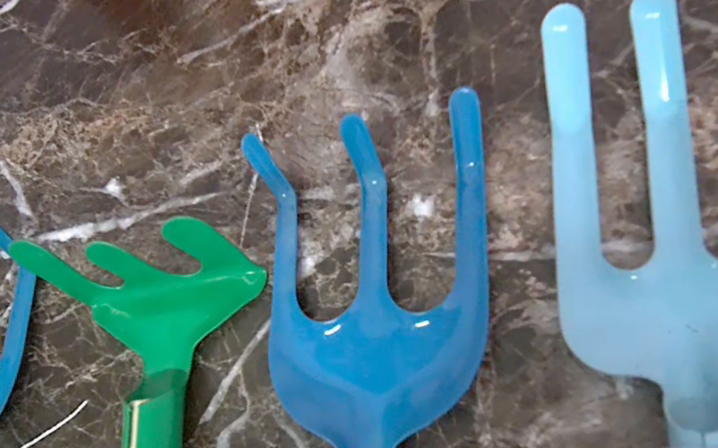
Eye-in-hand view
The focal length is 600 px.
1. Taking depth into account, what's the distance between pixel column 47, row 176 and the blue fork seen at column 370, row 351 (cm)?
16.3 centimeters
2. How much distance separates the camera from pixel column 691, row 390 (cm)?
14.6 centimeters
3. Say the depth of the blue fork seen at column 370, row 351. (in cm)
17.8 centimeters
